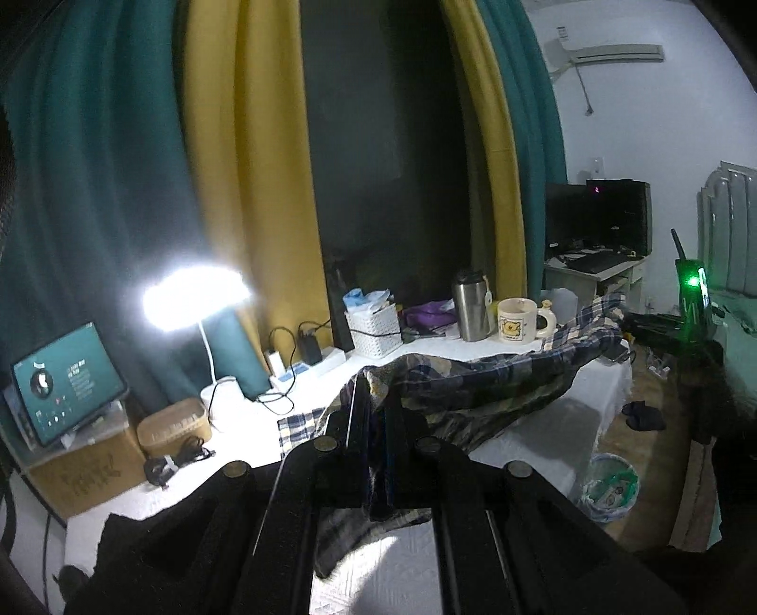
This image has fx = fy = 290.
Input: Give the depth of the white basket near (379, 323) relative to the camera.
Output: 66.3cm
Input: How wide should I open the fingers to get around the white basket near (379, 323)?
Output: 11.7cm
